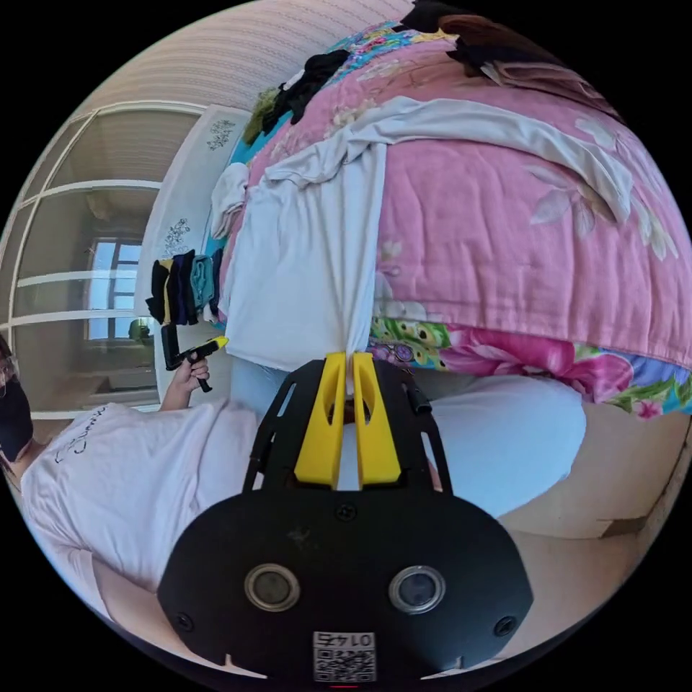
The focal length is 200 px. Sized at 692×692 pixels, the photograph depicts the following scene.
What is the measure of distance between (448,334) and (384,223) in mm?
170

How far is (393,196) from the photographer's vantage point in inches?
8.93

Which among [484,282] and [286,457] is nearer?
[286,457]

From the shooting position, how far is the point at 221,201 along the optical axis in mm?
654

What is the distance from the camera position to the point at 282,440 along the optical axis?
0.223 feet

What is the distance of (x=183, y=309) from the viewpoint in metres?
0.778

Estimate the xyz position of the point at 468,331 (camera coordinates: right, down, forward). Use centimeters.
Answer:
(13.5, -2.5, 20.4)

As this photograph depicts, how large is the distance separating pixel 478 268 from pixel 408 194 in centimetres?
14.0

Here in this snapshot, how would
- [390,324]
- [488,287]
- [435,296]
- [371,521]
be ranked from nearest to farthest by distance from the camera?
[371,521] < [488,287] < [435,296] < [390,324]

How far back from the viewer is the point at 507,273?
0.499 feet

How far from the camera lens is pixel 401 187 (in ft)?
0.710

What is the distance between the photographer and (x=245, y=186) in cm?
62.4

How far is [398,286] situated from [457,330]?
0.089 meters

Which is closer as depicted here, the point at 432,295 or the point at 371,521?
the point at 371,521

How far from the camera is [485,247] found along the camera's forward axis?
161mm

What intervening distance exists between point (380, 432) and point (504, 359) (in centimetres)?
21.0

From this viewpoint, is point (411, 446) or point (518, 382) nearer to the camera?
point (411, 446)

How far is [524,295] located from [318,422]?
0.212m

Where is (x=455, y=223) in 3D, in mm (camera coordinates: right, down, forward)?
(118, -145, 178)

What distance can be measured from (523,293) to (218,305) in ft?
3.146

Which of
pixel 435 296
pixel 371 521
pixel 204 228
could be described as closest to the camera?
pixel 371 521

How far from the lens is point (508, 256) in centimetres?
14.7

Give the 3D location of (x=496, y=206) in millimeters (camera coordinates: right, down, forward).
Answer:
(154, -153, 143)
